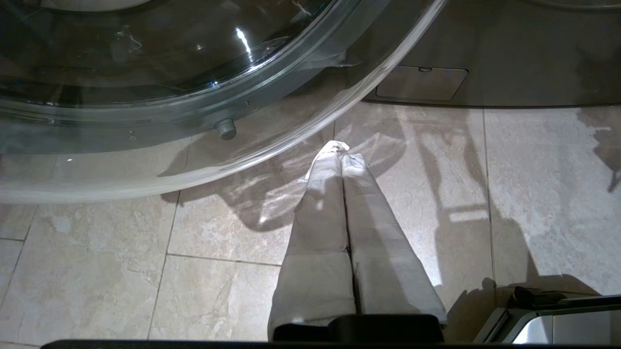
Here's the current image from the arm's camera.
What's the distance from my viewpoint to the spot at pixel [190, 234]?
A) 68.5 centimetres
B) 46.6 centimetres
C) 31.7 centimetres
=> A
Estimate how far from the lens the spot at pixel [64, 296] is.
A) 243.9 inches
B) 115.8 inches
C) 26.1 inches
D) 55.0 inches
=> C
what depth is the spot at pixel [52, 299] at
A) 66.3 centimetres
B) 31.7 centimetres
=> A
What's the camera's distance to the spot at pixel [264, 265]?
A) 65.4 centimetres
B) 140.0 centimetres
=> A
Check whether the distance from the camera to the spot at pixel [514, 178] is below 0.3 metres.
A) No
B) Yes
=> A
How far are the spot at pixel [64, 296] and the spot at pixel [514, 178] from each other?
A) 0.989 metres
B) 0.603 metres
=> A
